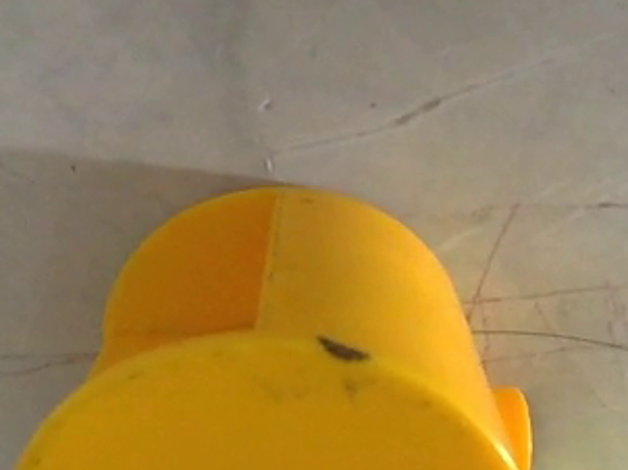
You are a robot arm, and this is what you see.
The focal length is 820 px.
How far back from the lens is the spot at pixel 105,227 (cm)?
approximately 8.4 centimetres
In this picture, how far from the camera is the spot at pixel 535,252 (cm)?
approximately 8.3 centimetres
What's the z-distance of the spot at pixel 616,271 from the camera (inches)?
approximately 3.3 inches
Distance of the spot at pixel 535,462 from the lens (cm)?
approximately 9.3 centimetres
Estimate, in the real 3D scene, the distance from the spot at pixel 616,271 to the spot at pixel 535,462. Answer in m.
approximately 0.024 metres
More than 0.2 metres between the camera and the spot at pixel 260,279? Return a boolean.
false
